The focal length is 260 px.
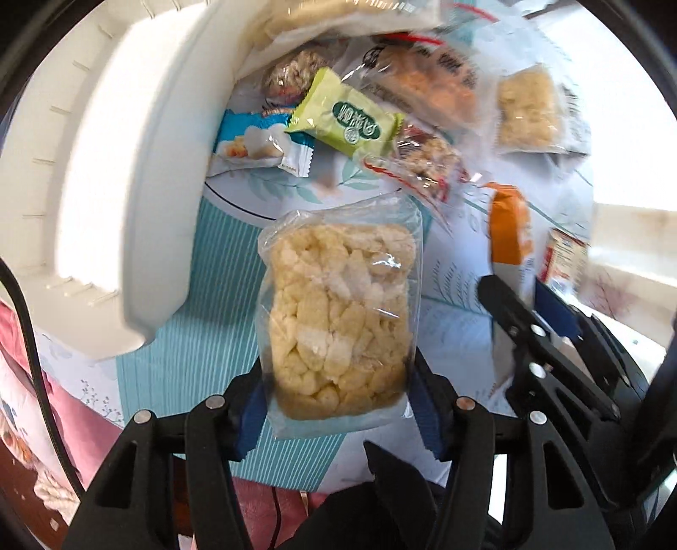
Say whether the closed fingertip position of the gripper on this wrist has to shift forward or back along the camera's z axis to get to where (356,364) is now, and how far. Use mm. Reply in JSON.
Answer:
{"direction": "back", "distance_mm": 33}

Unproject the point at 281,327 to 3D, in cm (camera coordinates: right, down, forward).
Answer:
(-2.1, 1.5, 9.6)

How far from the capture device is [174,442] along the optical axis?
0.063m

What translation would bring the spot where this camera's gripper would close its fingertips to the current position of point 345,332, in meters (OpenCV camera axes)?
(0.003, -0.018, -0.034)

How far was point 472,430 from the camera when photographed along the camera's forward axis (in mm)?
62

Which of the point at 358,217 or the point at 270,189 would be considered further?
the point at 270,189

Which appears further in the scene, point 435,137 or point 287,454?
point 287,454

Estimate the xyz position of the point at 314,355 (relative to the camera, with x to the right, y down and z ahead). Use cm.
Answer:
(-0.8, 2.6, 9.6)

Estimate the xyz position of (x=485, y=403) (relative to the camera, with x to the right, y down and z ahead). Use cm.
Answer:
(16.3, 12.8, 23.3)

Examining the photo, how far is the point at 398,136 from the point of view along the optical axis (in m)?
0.164

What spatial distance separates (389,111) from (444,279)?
14.2 centimetres

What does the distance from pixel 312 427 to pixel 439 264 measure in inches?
6.08

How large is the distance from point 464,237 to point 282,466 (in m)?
0.289

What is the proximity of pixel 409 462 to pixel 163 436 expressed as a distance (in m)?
0.274

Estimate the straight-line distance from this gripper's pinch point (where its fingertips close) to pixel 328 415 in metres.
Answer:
0.036

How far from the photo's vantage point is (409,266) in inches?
3.95

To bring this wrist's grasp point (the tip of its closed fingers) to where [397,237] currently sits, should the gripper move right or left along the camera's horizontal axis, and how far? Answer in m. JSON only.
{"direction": "right", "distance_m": 0.024}

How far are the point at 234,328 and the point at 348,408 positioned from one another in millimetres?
130

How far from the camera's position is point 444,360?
0.705 ft

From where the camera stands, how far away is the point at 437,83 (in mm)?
158

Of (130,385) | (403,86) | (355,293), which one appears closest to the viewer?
(355,293)

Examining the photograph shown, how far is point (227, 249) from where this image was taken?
18.1cm

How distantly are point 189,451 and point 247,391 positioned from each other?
0.034m

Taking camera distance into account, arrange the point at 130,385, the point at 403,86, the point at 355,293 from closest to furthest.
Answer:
the point at 355,293 → the point at 403,86 → the point at 130,385

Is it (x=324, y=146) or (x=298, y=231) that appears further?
(x=324, y=146)

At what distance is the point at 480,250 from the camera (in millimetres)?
197

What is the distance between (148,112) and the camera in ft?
0.209
